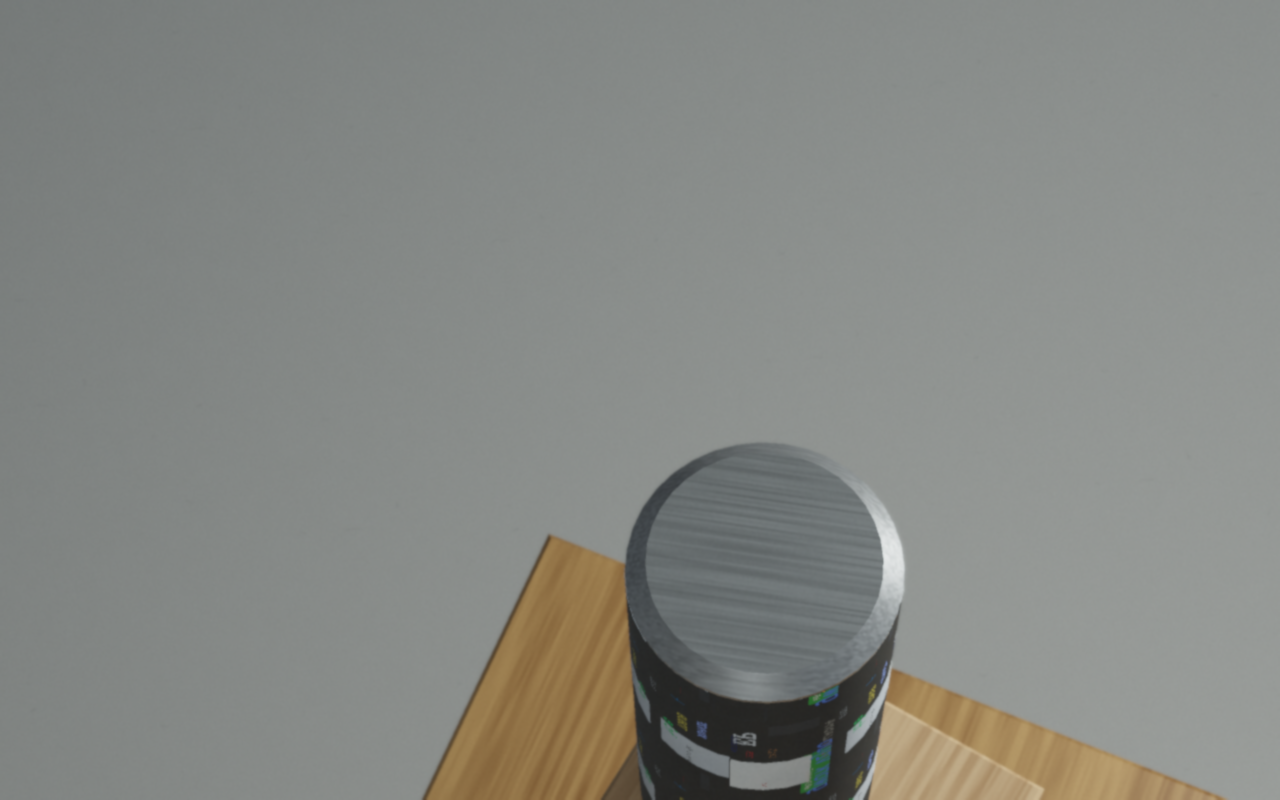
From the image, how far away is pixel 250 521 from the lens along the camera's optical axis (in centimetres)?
165.4

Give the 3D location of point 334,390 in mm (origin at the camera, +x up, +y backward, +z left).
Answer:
(6, -1689, 180)

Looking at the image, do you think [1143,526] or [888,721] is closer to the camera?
[888,721]

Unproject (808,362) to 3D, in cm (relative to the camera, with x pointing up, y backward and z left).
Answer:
(2.2, -168.9, -9.9)

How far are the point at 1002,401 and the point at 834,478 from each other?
1143 mm

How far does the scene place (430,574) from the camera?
5.371 feet

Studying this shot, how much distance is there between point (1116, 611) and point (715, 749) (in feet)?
3.566

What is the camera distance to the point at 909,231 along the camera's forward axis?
5.661 feet

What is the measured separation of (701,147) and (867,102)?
0.351 feet

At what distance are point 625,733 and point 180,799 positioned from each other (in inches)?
27.08

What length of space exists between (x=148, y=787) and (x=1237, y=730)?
1.983 feet

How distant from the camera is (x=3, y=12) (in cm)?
180.8

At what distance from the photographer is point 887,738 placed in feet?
2.180

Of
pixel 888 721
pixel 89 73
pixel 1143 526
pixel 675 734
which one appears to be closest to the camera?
pixel 675 734

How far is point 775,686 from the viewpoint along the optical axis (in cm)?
53.1

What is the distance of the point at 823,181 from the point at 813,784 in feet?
3.869

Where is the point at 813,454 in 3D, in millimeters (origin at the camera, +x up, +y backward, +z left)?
(-11, -552, -33)

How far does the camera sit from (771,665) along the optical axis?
53.1 centimetres

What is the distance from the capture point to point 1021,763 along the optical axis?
94.4 centimetres

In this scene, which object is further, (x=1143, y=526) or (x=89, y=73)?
(x=89, y=73)

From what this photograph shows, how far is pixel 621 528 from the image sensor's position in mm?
1647

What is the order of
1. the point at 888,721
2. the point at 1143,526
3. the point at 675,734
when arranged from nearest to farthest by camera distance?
1. the point at 675,734
2. the point at 888,721
3. the point at 1143,526
